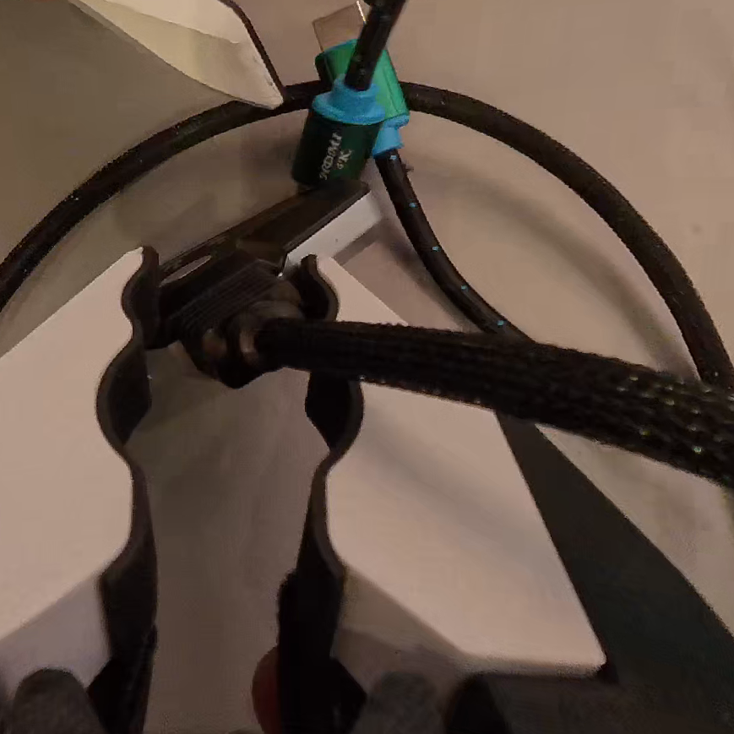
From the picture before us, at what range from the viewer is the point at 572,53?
232 mm

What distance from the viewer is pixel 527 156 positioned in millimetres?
204

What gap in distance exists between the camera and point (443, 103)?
20.0cm

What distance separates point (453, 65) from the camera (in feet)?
0.746

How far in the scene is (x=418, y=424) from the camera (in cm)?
9.4

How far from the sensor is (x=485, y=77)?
0.744ft

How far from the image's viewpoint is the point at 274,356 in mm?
106

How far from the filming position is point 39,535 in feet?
0.225
